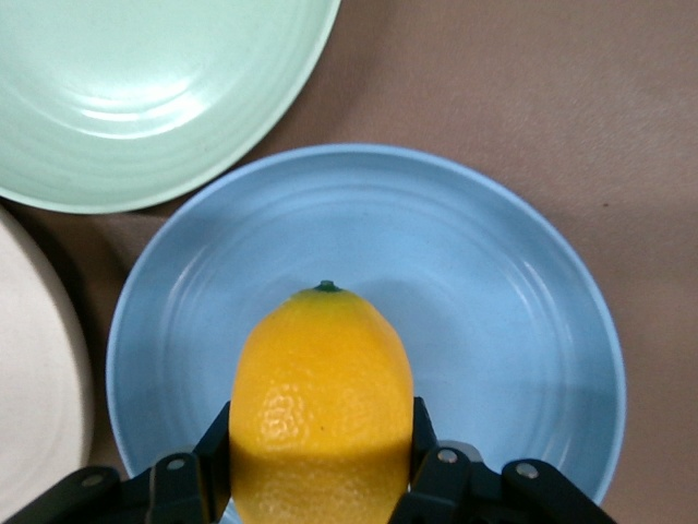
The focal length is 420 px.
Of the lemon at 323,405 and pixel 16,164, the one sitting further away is pixel 16,164.
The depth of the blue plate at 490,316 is 0.160 meters.
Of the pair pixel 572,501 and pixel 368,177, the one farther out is pixel 368,177.
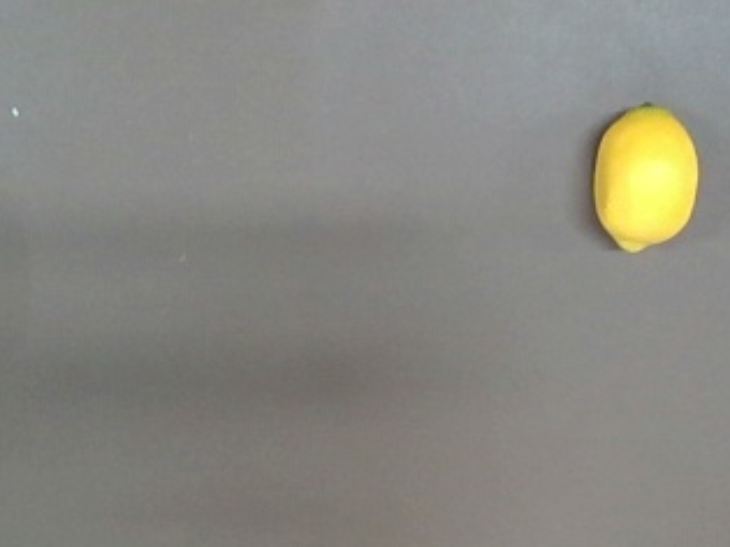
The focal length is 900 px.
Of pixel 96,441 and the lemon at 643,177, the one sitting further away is pixel 96,441.
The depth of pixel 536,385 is 0.612 meters.
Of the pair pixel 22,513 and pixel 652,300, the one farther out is pixel 22,513.
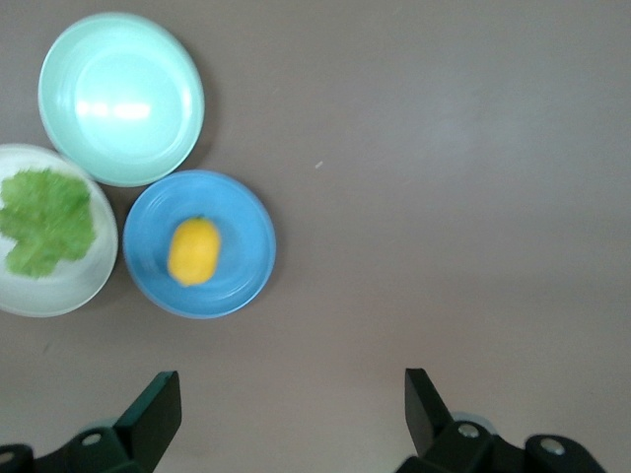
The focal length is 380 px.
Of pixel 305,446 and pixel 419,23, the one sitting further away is pixel 305,446.
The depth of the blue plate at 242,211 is 0.498 meters.
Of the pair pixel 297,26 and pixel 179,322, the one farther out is pixel 179,322.
